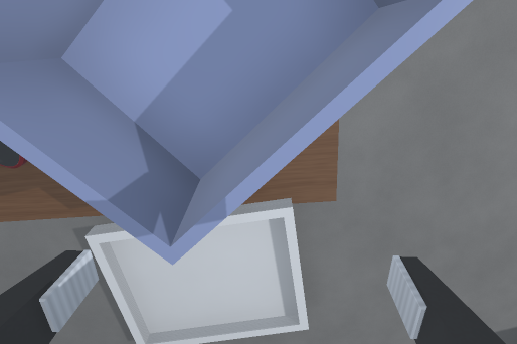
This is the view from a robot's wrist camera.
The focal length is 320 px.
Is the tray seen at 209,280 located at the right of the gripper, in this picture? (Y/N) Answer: N.
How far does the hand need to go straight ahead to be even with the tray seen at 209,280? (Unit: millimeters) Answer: 137 millimeters.
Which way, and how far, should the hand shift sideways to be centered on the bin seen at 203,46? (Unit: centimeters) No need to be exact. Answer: Left 4 centimeters.
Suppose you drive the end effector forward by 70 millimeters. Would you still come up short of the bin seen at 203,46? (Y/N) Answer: Y.
